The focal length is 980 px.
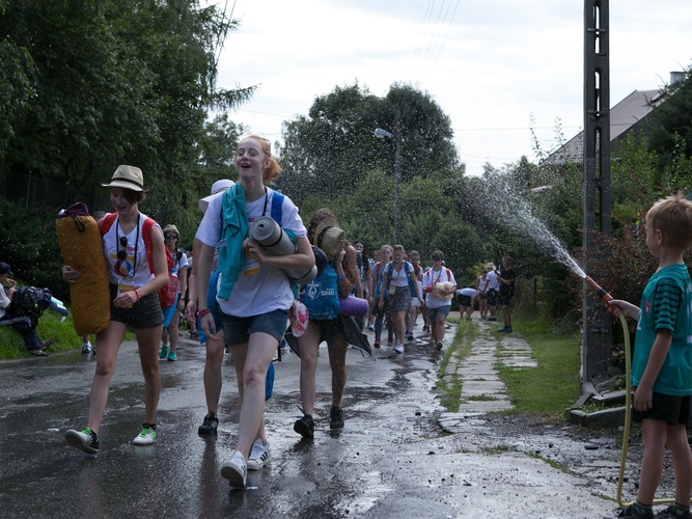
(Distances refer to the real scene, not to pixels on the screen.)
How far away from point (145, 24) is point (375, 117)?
4326 cm

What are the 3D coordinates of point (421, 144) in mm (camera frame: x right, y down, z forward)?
(5472, -8281, 70496)

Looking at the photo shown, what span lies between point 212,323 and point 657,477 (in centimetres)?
269

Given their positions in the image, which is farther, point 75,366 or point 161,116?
point 161,116

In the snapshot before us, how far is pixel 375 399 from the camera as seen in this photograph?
1027cm

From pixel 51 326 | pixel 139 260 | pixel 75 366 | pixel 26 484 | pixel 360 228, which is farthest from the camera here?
pixel 360 228

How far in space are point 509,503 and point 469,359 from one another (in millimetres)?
10049

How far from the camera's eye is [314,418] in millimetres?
8583

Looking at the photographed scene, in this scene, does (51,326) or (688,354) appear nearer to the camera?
(688,354)

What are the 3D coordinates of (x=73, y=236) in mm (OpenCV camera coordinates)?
(-1820, -156, 6540)

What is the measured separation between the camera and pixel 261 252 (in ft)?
18.5

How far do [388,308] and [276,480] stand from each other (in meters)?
12.1

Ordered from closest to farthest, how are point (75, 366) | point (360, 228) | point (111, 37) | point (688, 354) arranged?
point (688, 354), point (75, 366), point (111, 37), point (360, 228)

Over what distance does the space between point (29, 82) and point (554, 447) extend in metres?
14.1

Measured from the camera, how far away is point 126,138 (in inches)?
899

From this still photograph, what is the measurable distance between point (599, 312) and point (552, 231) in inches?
369

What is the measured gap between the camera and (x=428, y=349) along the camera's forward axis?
17.8 m

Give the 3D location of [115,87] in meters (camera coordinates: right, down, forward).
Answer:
(-5.08, -3.79, 21.63)

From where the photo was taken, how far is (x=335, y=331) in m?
7.99

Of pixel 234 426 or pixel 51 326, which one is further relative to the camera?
pixel 51 326

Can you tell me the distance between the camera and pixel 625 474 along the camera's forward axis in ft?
19.9

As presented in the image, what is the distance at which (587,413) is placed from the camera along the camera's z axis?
8.02m

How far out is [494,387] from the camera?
1119 cm
